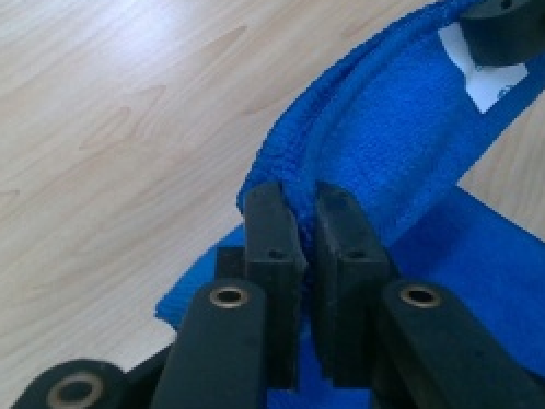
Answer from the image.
Can you tell if point (478, 276) is more than 30 centimetres away from the camera?
1) Yes 2) No

2)

Looking at this photo, what's the depth of point (101, 388)?
1) 6 centimetres 2) 21 centimetres 3) 11 centimetres

1)

How far off is point (471, 250) from whoever took this picture?
1) 22 centimetres 2) 39 centimetres 3) 13 centimetres 4) 7 centimetres

1)

Depth estimate for point (467, 213), please.
1) 7 centimetres 2) 13 centimetres 3) 23 centimetres

3)

How far from point (471, 250) is point (456, 261)? No need to be exact.

1 centimetre

